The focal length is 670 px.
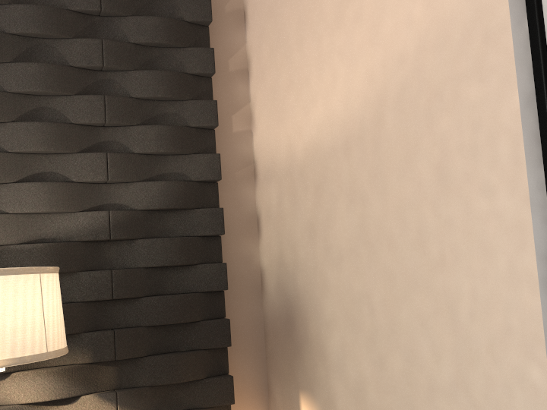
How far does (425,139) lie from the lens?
1498 millimetres

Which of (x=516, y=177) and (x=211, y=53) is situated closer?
(x=516, y=177)

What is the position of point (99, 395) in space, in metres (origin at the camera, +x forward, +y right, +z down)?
(2.21, -0.56, 0.62)

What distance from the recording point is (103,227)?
7.46 ft

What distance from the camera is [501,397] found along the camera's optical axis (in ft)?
4.21

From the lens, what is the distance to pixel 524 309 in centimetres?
121

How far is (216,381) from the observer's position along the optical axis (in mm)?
2359

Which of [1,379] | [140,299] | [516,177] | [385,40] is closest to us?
[516,177]

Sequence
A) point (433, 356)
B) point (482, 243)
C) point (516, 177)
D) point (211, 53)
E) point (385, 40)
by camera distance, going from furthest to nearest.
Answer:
1. point (211, 53)
2. point (385, 40)
3. point (433, 356)
4. point (482, 243)
5. point (516, 177)

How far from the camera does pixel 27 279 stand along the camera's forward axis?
1.66 metres

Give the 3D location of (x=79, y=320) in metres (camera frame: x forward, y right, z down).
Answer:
(2.23, -0.63, 0.38)

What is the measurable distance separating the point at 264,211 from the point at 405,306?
3.26 feet

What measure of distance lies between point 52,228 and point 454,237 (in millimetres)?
1393

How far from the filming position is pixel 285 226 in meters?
2.31

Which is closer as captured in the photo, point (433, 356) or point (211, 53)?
point (433, 356)

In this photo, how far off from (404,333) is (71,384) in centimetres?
115

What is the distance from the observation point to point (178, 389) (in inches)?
92.0

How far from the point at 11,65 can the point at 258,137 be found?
88cm

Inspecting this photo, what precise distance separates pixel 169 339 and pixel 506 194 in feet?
4.73

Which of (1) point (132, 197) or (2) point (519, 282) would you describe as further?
(1) point (132, 197)

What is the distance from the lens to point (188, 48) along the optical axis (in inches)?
97.5

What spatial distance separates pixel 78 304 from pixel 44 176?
436mm

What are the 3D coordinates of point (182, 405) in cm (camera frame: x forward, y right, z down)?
(233, -31, 69)
